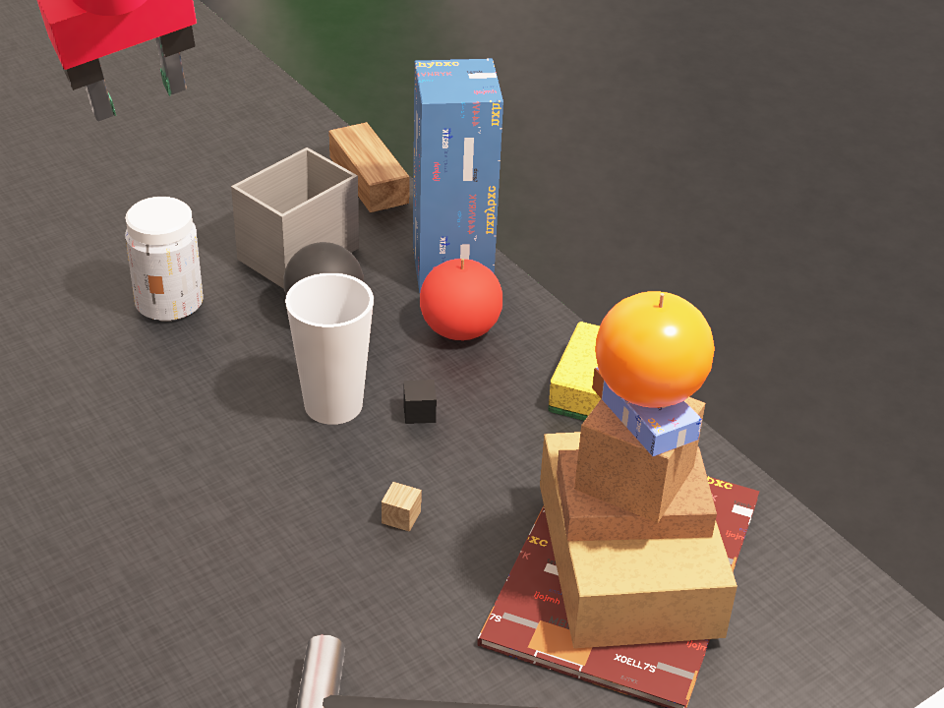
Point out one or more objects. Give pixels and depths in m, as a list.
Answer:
- box (455, 162): 1.278 m
- bin (300, 225): 1.335 m

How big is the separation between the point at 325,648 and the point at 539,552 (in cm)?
18.7

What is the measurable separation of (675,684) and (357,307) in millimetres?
397

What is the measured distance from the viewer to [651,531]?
1046mm

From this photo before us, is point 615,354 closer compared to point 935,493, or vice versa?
point 615,354

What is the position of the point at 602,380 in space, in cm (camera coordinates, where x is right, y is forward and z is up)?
(8.9, 102.1, -1.8)

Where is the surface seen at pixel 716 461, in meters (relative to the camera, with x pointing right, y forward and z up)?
(0.198, 1.209, -0.087)

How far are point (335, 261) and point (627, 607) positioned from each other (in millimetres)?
431

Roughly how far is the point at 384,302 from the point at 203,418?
215 millimetres

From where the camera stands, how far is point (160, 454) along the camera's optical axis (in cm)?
119.4

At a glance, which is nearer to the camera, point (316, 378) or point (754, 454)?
point (316, 378)

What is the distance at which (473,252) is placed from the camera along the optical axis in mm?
1342

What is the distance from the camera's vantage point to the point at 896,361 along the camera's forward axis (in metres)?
2.751

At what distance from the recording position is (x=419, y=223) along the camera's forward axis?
132.5cm

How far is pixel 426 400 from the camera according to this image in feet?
3.992

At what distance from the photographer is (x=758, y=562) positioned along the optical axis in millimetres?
1126

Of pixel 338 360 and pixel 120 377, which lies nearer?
pixel 338 360

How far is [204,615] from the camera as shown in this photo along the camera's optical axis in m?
1.070
